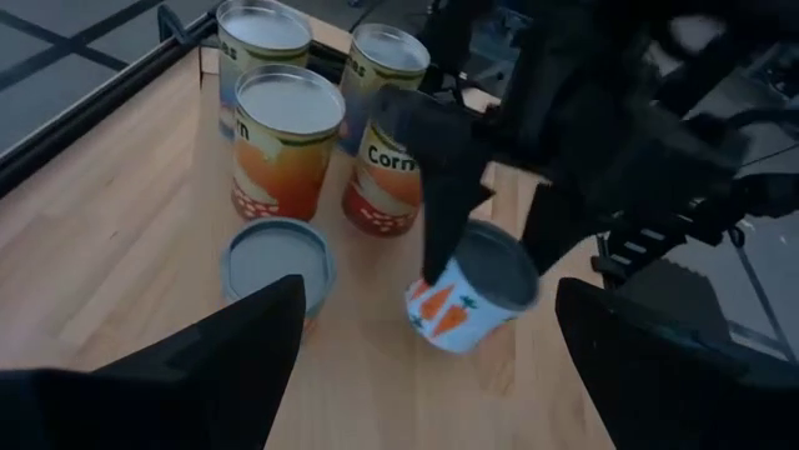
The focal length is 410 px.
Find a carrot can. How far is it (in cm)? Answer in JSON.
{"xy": [473, 288], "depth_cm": 21.9}
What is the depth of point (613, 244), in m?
0.827
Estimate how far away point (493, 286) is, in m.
0.231
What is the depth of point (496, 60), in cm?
270.5
